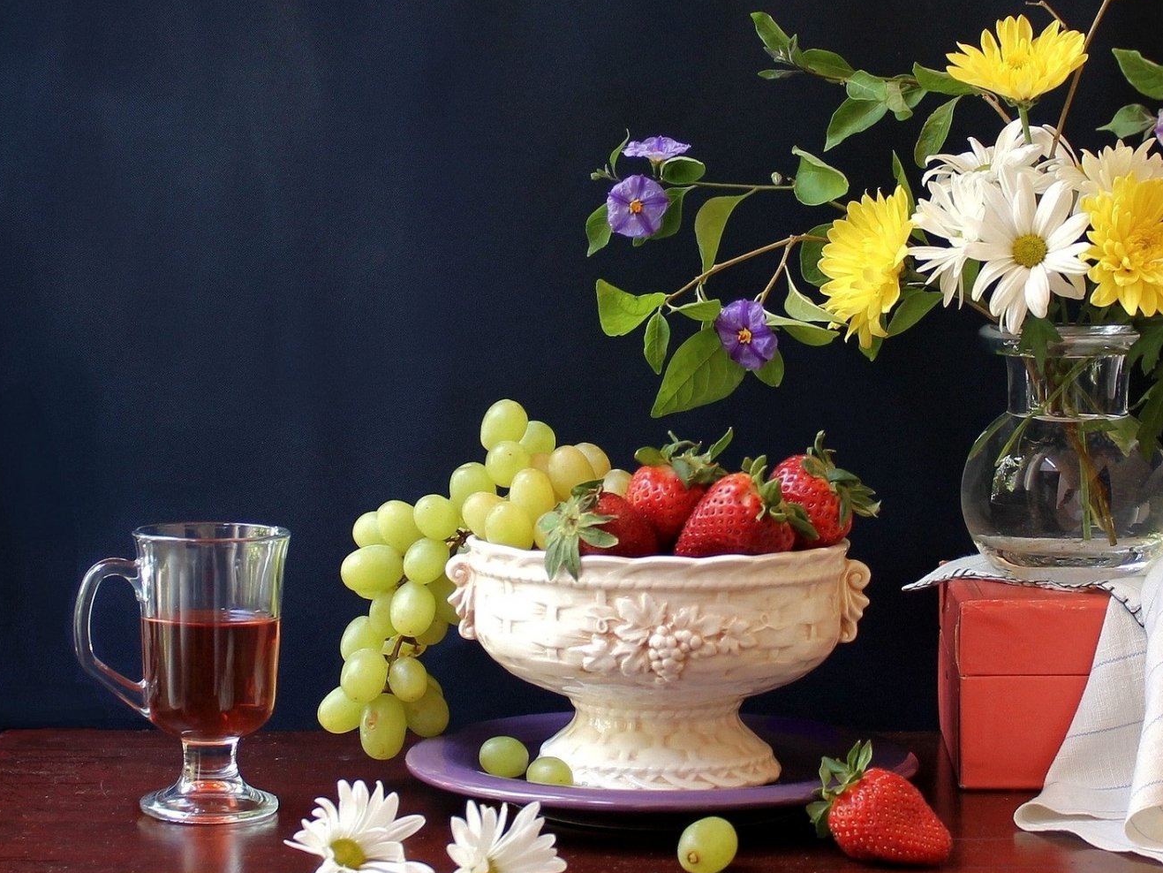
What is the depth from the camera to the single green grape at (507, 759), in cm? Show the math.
Opposite edges: (477, 756), (529, 756)
Physical size across the view ≈ 2.4 cm
Apparent size = 529 - 477 = 52 px
Focal length ≈ 3720 px
Distance = focal length * physical size / apparent size = 3720 * 2.4 / 52 = 171.7 cm
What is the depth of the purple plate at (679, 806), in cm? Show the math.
Opposite edges: (408, 768), (914, 778)
Physical size across the view ≈ 22.5 cm
Apparent size = sqrt((914 - 408)^2 + (778 - 768)^2) = 506 px
Distance = focal length * physical size / apparent size = 3720 * 22.5 / 506 = 165.4 cm
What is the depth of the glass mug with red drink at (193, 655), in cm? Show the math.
Opposite edges: (180, 522), (180, 823)
Physical size across the view ≈ 13.6 cm
Apparent size = 823 - 522 = 301 px
Distance = focal length * physical size / apparent size = 3720 * 13.6 / 301 = 168.1 cm
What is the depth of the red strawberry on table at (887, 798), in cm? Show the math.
Opposite edges: (824, 756), (931, 865)
Physical size across the view ≈ 6.6 cm
Apparent size = sqrt((931 - 824)^2 + (865 - 756)^2) = 153 px
Distance = focal length * physical size / apparent size = 3720 * 6.6 / 153 = 160.5 cm
